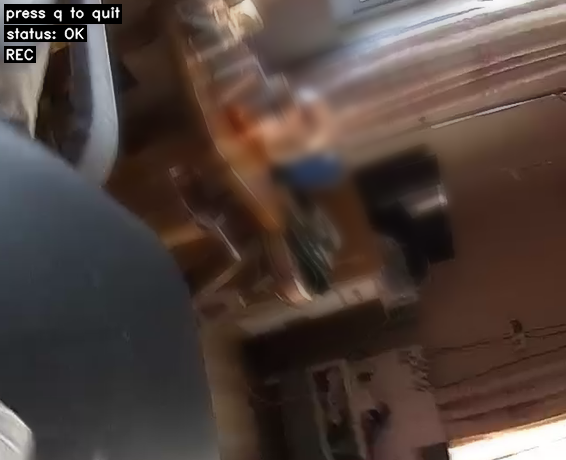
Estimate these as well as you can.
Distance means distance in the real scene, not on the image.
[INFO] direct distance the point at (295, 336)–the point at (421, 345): 74 cm
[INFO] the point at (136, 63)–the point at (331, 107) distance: 58 cm
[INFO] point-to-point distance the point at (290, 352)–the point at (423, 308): 82 cm
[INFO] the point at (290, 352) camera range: 278 cm
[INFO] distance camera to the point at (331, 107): 158 cm
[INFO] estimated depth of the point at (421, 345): 290 cm
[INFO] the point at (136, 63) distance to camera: 135 cm
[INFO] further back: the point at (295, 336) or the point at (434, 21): the point at (295, 336)
